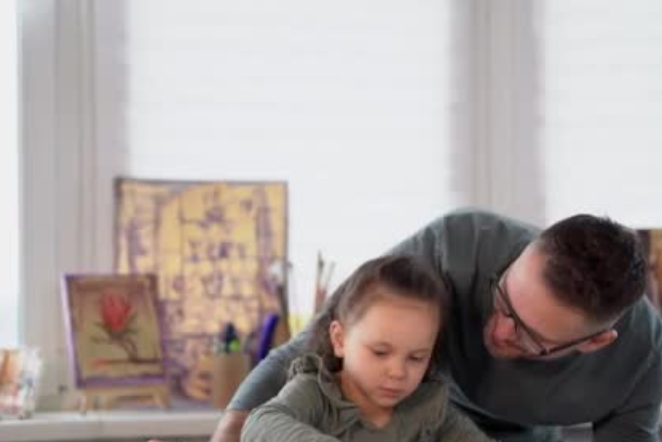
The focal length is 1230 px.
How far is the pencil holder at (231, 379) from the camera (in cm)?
253.9
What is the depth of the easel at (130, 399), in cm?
254.9
